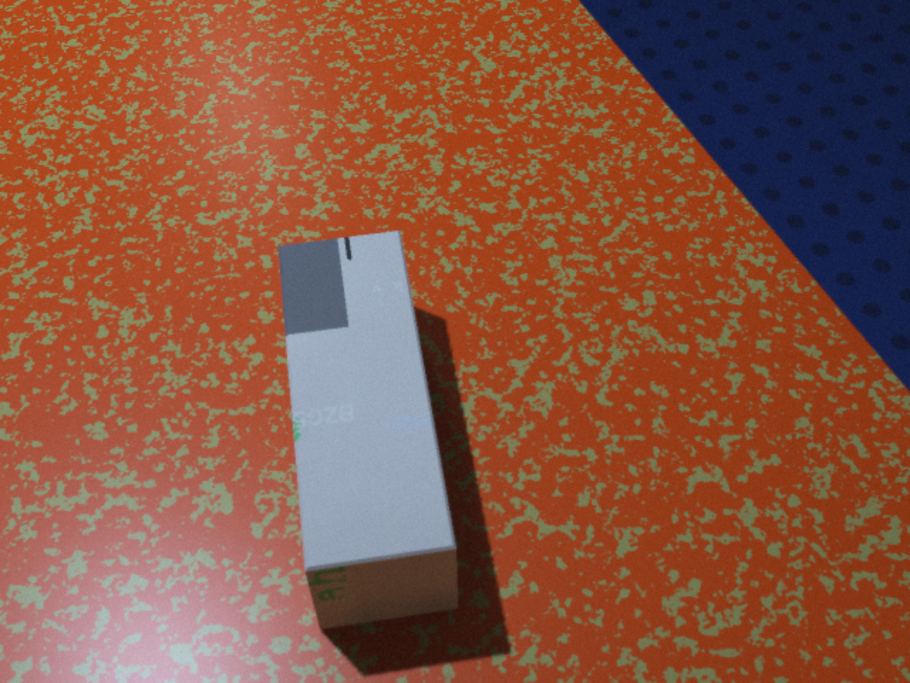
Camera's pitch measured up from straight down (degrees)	38
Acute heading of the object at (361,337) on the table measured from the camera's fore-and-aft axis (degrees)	8
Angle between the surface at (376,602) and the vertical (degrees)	0
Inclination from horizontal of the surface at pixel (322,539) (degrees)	0
